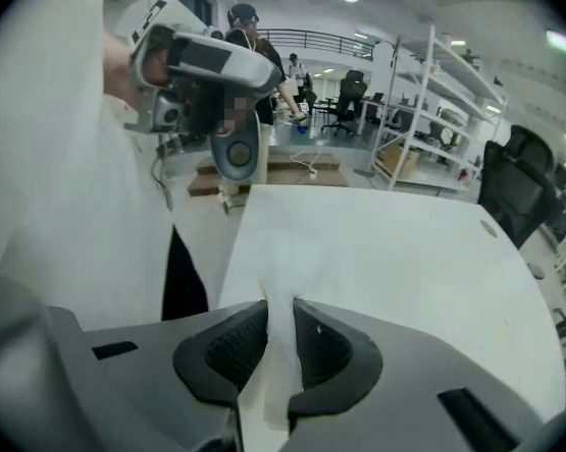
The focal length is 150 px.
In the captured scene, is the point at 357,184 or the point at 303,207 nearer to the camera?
the point at 303,207

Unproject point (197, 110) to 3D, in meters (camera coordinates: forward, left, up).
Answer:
(0.136, 0.096, 0.132)

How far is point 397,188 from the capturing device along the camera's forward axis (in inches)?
69.07

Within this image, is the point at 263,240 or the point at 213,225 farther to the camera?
the point at 213,225

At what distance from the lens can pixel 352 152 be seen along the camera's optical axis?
6.942 ft

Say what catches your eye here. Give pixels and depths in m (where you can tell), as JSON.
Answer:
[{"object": "tabletop", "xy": [406, 263], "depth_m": 0.145}, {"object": "white tissue", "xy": [275, 375]}]

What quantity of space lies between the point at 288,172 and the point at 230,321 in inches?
70.94

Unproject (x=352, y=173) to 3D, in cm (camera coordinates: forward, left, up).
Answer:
(199.9, -97.3, 73.8)

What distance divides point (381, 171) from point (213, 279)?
2354 millimetres

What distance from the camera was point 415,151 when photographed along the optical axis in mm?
1384

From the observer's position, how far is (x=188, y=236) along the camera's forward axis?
1.264 m

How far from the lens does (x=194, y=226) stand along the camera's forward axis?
1341 millimetres

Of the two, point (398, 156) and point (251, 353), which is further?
point (398, 156)

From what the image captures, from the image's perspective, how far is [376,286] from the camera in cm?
12.9

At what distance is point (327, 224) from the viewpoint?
0.615 ft

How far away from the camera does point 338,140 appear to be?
2.375m

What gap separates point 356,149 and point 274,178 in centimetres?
147.3

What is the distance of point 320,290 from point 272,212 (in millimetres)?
116
